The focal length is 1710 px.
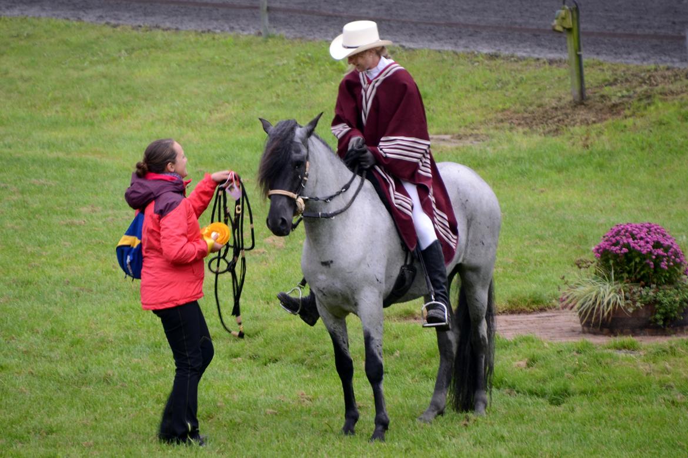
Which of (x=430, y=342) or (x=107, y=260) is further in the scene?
(x=107, y=260)

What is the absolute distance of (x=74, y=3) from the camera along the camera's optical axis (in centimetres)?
5094

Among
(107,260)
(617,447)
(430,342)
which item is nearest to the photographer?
(617,447)

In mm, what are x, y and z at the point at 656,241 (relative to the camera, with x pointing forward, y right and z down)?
(16547, 3030, 125)

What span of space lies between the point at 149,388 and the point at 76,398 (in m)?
0.74

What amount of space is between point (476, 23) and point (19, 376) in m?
29.1

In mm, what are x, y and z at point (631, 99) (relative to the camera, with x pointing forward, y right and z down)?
(32312, 5439, -2449)

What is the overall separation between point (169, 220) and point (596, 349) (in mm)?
5849

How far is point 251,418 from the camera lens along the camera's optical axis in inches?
519

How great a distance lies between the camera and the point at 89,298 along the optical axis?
64.7 ft

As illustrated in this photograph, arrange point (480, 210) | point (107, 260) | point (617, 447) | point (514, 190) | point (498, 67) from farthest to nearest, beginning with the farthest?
point (498, 67), point (514, 190), point (107, 260), point (480, 210), point (617, 447)

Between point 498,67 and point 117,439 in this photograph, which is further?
point 498,67

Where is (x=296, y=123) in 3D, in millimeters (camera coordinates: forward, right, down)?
(11219, -311, -692)

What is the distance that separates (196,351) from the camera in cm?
1148

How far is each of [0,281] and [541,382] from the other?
847cm

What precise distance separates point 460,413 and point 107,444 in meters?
3.07

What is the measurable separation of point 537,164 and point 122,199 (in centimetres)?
734

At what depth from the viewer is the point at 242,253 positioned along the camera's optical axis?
1230 centimetres

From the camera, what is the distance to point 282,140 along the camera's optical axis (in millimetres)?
10687

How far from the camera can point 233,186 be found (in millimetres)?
11352

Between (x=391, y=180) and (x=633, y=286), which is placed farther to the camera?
(x=633, y=286)

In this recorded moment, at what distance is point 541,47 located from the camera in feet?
130

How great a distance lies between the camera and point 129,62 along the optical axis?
4262cm
